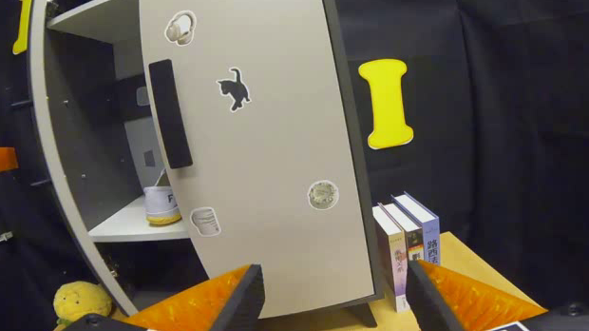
Prompt: How far from the camera would you say the point at column 348, row 260 is? Round it.
Response: 46 centimetres

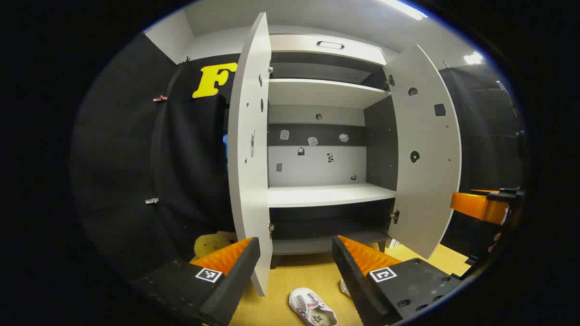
Prompt: How far from the camera would you say the point at column 243, row 153 is? Round it.
Response: 21 centimetres

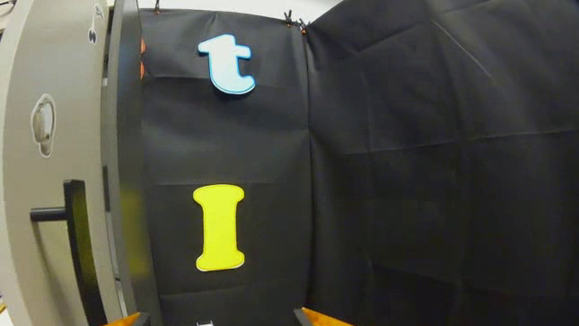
Prompt: How far from the camera would you say the point at column 75, row 244 is? Round it.
Response: 12 centimetres

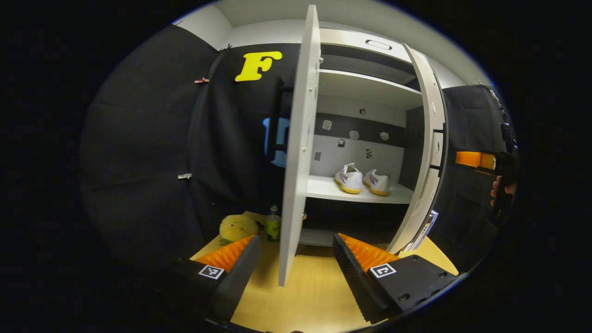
Prompt: How far from the camera would you say the point at column 393, row 99 is? Round it.
Response: 48 centimetres

